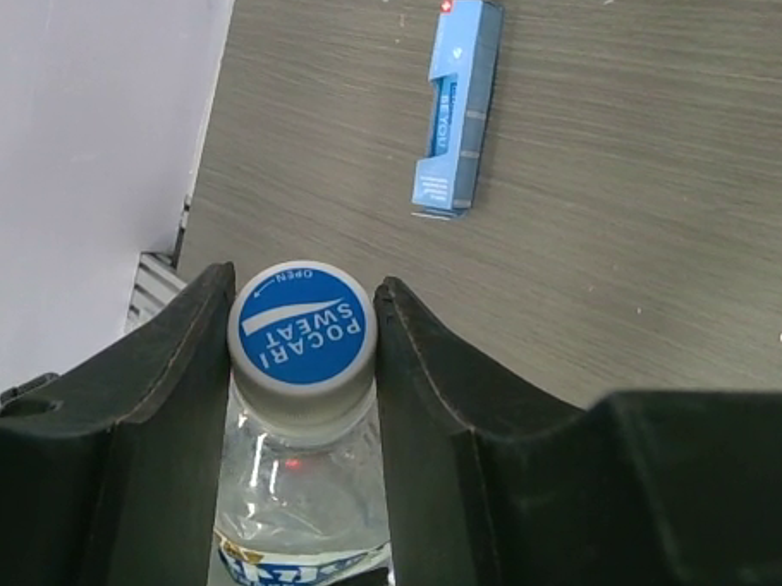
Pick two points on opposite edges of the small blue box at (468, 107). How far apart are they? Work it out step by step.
Actual span ≈ 4.4 cm
Edges: (433, 102), (489, 111)
Apparent span = √((489 − 433)² + (111 − 102)²) = 57 px
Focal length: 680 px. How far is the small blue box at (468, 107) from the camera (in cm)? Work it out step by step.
Depth = focal length × actual span ÷ apparent span = 680 × 4.4 ÷ 57 = 52.5 cm
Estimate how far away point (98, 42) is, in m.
0.734
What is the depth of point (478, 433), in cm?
6.3
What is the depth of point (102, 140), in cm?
77.3
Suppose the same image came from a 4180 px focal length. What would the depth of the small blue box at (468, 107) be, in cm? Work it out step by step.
Depth = focal length × actual span ÷ apparent span = 4180 × 4.4 ÷ 57 = 322.7 cm
